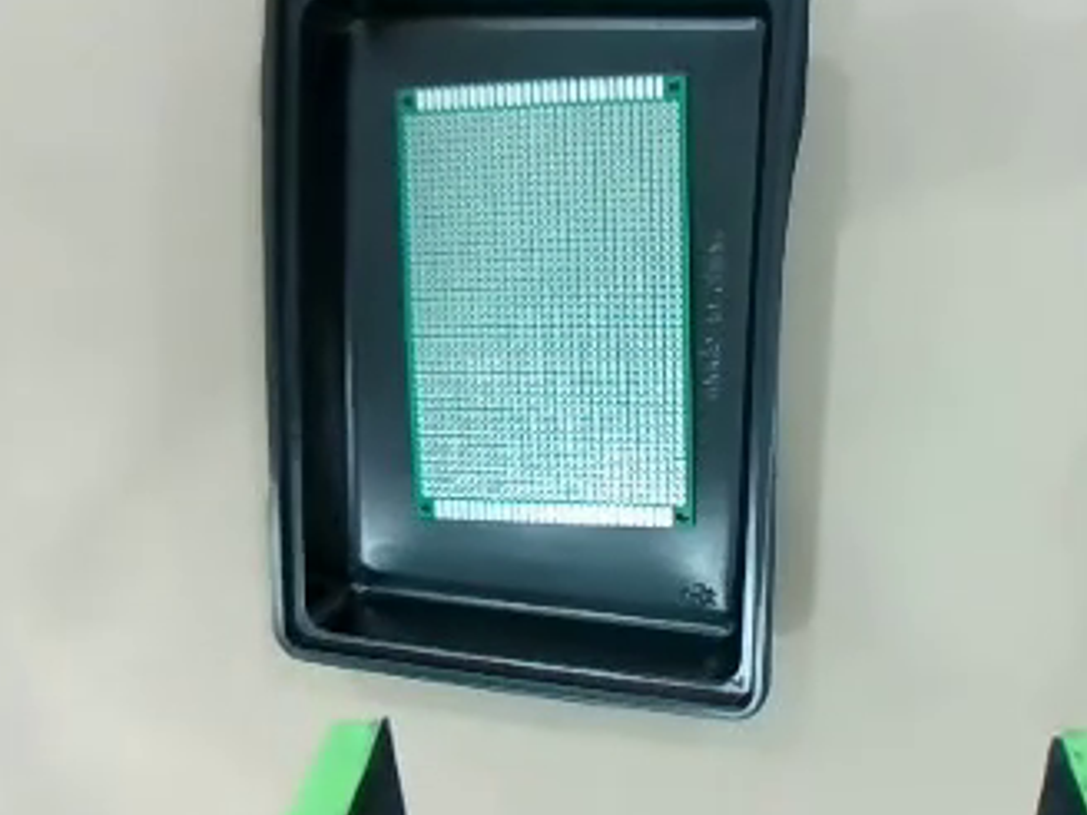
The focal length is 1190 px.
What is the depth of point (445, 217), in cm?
31.2
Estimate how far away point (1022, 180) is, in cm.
28.9
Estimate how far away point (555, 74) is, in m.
0.299
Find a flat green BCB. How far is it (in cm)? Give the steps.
Pixel: (545, 303)
Opposite edges: (541, 79), (548, 520)
Span in the image = √((548 − 541)² + (520 − 79)²) = 441 px
Real span ≈ 11.9 cm
Distance from the camera = focal length × real span ÷ span in the image = 1190 × 11.9 ÷ 441 = 32.1 cm
